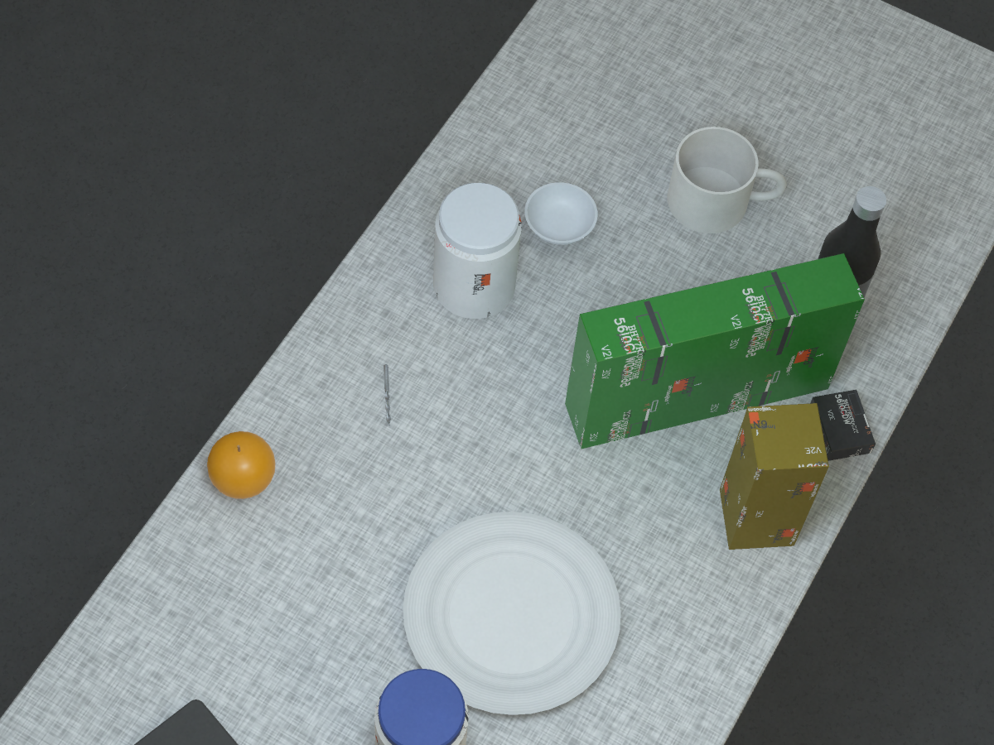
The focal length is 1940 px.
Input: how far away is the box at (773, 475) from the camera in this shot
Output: The camera is separated from the box at (773, 475) by 6.0ft.
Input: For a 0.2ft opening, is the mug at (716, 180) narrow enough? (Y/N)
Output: N.
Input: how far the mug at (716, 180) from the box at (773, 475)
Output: Measured in 3D, the distance from the mug at (716, 180) to the box at (773, 475) is 1.6ft.
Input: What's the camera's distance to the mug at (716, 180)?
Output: The mug at (716, 180) lies at roughly 7.2ft from the camera.
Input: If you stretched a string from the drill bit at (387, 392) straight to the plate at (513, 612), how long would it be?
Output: The 3D distance between the drill bit at (387, 392) and the plate at (513, 612) comes to 0.9ft.
